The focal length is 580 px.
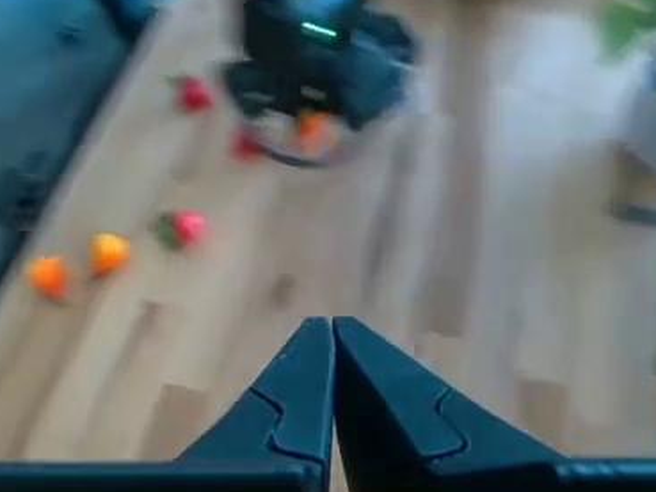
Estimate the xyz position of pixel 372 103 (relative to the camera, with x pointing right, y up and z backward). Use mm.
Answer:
(33, 108, -441)

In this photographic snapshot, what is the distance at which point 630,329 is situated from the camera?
0.46 meters

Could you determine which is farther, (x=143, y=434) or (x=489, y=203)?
(x=489, y=203)

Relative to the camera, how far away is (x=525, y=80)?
592mm

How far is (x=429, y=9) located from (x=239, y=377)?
46.0cm

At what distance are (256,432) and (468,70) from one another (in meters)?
0.60

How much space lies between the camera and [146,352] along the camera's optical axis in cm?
46.6

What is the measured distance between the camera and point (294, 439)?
6.1 centimetres

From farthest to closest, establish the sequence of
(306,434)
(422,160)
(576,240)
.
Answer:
(422,160)
(576,240)
(306,434)

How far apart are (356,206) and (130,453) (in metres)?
0.28

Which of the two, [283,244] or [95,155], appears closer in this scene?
[283,244]

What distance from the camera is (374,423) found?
0.246 feet

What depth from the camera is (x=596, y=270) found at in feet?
1.59

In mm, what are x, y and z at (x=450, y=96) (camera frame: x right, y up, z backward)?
(122, 150, -587)

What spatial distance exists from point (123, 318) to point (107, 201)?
129 mm

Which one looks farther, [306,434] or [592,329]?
[592,329]

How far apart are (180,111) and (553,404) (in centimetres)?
44.4

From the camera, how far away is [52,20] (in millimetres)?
1968

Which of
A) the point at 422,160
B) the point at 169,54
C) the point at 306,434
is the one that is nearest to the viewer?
the point at 306,434

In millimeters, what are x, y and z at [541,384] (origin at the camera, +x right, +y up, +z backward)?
(157, -102, -440)

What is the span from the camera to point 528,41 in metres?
0.62

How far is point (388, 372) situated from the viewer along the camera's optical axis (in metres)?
0.08

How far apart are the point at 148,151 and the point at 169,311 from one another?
18.3 cm
